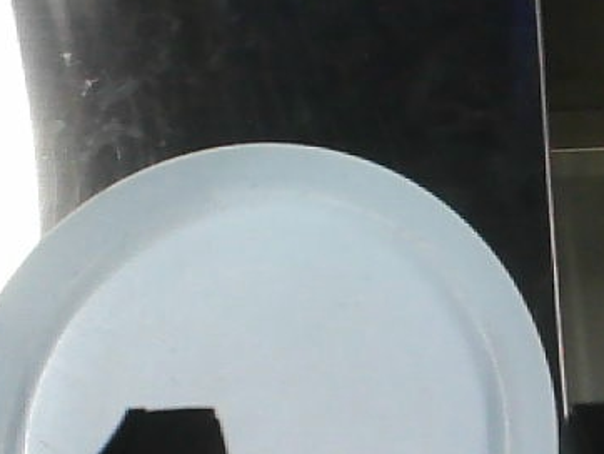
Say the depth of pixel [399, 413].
0.257 meters

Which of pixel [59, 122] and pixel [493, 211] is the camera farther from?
Pixel [59, 122]

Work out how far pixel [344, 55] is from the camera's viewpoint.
0.315 meters

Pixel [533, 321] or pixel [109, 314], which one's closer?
Pixel [533, 321]

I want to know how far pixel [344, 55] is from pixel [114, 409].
0.150 meters

